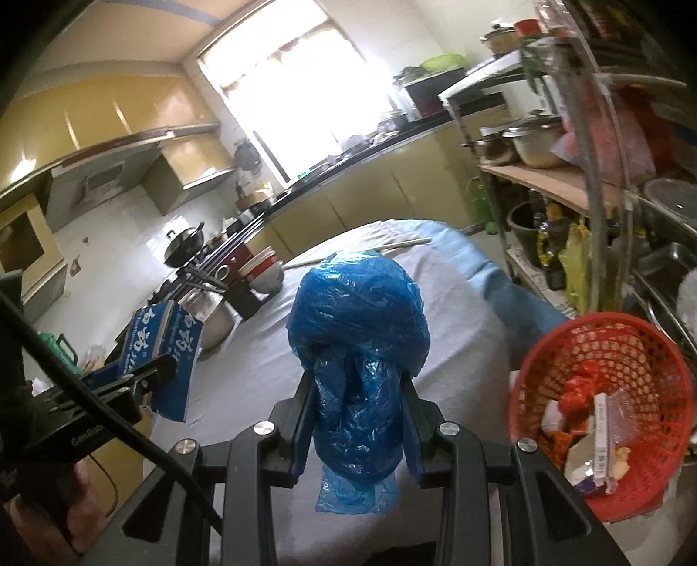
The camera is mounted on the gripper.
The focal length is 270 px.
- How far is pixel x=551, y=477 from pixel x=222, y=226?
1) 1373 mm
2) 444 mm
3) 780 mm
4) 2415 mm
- 4) 2415 mm
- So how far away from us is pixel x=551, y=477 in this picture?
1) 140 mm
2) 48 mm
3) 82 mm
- 2) 48 mm
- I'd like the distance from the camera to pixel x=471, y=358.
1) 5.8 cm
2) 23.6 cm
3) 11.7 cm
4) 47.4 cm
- 2) 23.6 cm
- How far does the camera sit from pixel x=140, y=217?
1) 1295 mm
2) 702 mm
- 1) 1295 mm
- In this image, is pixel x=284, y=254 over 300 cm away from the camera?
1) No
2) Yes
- 1) No
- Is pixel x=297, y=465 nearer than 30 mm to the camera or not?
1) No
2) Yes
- 1) No
